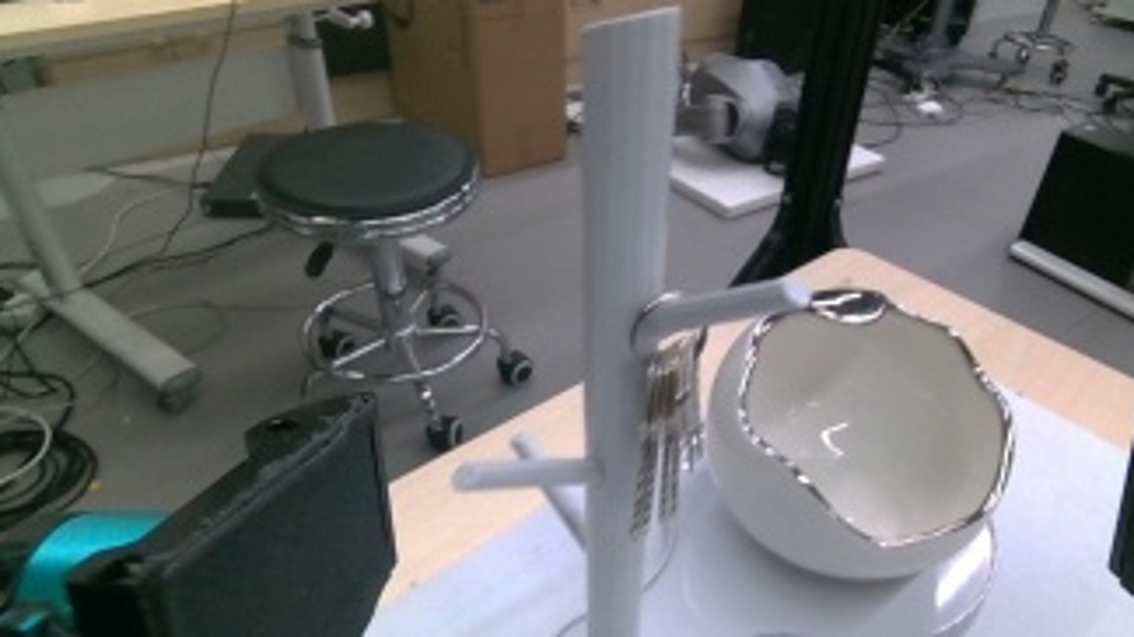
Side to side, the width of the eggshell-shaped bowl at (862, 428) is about 13.0 centimeters.
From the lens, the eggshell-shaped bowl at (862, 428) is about 38.7 centimeters away.
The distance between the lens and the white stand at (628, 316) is 18.7 centimeters.
